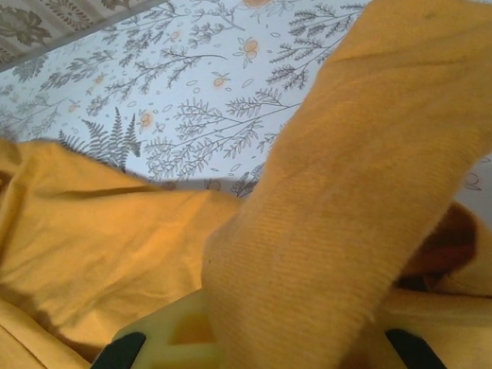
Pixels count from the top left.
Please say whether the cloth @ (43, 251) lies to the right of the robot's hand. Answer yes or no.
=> No
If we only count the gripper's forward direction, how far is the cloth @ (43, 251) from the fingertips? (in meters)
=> The cloth @ (43, 251) lies ahead of the gripper tips, along the gripper axis, by 0.187 m.
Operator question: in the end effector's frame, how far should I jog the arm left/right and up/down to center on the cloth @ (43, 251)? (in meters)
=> Aligning the claw with the cloth @ (43, 251) in the gripper's frame takes 0.191 m to the left and 0.149 m down.
